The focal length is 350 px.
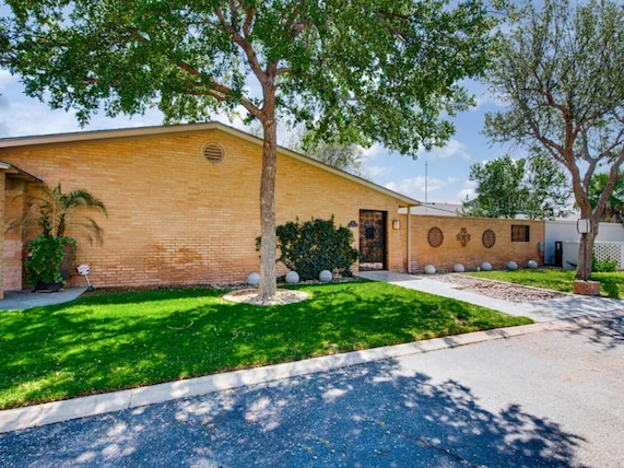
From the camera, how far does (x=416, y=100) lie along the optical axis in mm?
8386

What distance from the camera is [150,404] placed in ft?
10.5

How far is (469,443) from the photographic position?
262 cm

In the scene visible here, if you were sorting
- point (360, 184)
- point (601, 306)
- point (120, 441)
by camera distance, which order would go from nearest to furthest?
point (120, 441) < point (601, 306) < point (360, 184)

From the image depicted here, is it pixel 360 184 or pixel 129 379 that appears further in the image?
pixel 360 184

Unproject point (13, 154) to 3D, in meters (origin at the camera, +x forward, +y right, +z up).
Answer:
(8.27, -6.89, 1.83)

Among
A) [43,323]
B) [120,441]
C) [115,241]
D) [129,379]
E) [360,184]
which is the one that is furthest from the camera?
[360,184]

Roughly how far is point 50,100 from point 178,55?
10.7ft

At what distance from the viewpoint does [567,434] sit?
2.73 meters

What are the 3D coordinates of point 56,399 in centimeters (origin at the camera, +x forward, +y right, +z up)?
(320, -229, -149)

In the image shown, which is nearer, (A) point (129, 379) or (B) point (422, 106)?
(A) point (129, 379)

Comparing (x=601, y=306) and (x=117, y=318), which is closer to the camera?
(x=117, y=318)

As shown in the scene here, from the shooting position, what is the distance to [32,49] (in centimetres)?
710

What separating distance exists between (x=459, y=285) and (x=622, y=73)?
7.60 metres

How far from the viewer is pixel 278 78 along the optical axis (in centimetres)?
1002

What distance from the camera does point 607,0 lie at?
32.2 ft

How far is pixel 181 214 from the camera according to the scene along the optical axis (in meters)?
9.79

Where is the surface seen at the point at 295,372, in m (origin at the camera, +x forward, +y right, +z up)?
(3.94, -0.18, -1.55)

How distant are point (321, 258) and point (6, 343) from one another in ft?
25.9

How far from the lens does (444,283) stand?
33.9 feet

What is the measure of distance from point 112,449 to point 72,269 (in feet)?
25.1

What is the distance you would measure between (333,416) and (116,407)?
192cm

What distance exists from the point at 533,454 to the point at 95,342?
4.88 meters
